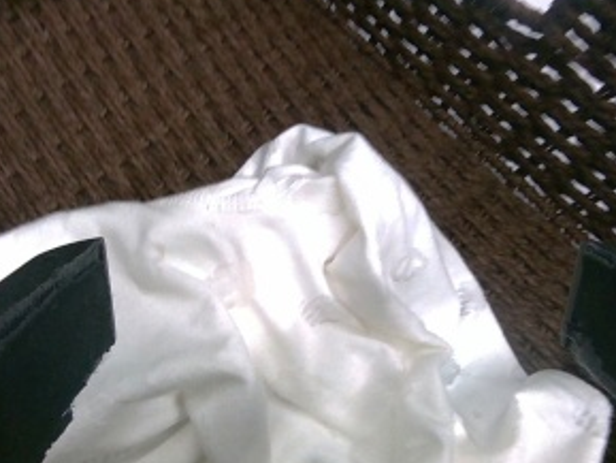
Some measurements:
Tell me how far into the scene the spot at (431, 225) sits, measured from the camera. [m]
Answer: Roughly 0.193 m.
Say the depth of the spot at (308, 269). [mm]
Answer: Roughly 158 mm.
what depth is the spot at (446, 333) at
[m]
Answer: Roughly 0.190 m.
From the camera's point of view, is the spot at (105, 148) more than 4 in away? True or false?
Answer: True.
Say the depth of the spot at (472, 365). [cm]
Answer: Roughly 18.8 cm.
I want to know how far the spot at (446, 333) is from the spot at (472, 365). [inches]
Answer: Roughly 0.6 in.
